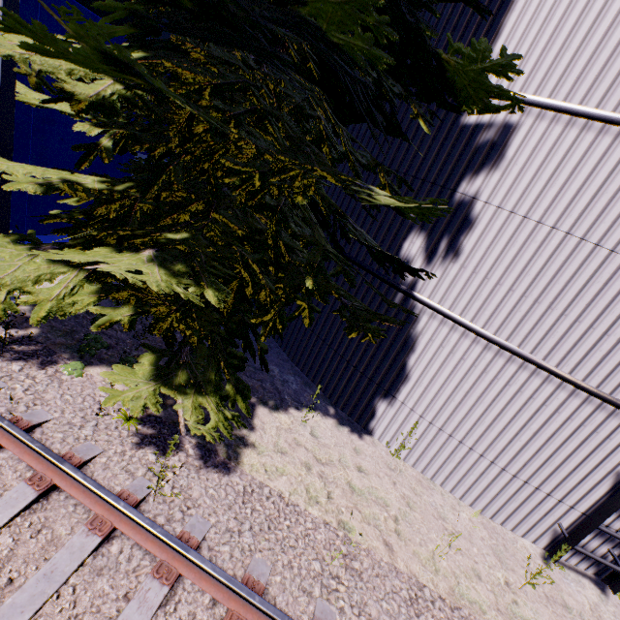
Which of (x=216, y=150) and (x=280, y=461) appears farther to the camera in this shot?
(x=280, y=461)

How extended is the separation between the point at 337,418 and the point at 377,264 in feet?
10.2

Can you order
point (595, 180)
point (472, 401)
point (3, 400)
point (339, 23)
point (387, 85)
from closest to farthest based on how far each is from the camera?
1. point (339, 23)
2. point (3, 400)
3. point (595, 180)
4. point (387, 85)
5. point (472, 401)

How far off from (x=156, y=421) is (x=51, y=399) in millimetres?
1289

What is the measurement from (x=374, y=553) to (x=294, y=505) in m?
1.17

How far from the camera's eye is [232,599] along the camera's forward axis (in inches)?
111

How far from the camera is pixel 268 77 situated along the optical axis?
488 cm

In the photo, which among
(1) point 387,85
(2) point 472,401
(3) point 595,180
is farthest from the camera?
(2) point 472,401

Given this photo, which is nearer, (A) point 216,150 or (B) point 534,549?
(A) point 216,150

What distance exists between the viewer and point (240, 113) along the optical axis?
13.1 ft

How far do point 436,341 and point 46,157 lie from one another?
9.27 meters

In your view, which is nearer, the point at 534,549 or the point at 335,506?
the point at 335,506

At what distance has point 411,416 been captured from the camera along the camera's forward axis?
5.62m

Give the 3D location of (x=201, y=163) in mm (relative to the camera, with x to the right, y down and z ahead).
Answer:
(-1444, -1962, 4145)

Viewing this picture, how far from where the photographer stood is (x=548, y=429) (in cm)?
472

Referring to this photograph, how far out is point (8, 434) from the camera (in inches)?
128

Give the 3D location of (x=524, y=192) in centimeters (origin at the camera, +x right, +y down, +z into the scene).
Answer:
(304, -167, 440)

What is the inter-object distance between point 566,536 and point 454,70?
7147 mm

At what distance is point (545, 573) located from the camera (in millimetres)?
4836

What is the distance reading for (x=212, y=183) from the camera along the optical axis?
4.23 metres

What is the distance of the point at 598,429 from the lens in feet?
14.8

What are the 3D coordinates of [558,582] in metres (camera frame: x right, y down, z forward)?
(3.82, 4.20, 4.77)

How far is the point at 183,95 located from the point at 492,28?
4.51 metres
